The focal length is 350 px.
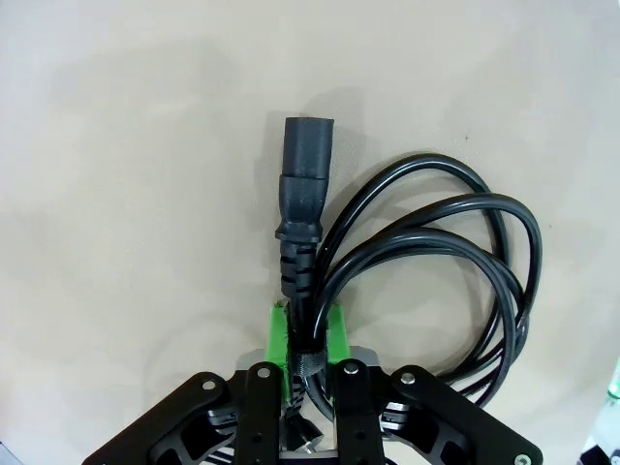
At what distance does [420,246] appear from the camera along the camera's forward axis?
0.14 metres

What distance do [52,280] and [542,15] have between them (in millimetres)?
265

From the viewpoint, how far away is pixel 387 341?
0.16 metres

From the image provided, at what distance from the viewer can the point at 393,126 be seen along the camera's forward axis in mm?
125

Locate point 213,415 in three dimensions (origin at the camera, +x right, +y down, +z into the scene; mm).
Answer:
(-29, 53, 94)

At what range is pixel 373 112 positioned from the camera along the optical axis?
0.403ft

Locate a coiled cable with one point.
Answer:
(307, 178)

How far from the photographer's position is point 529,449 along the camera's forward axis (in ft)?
0.21

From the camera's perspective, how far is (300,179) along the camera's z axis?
11.3cm

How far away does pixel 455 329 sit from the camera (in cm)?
16.0

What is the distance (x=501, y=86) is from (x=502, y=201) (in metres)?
0.05

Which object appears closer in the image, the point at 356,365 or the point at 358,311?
the point at 356,365

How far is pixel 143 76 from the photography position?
11.5 centimetres

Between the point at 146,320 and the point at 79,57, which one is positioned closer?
the point at 79,57

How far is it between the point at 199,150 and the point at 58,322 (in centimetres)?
12.9

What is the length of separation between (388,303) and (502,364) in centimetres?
6.7

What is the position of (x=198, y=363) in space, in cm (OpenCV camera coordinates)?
(-5.6, 6.3, 16.5)
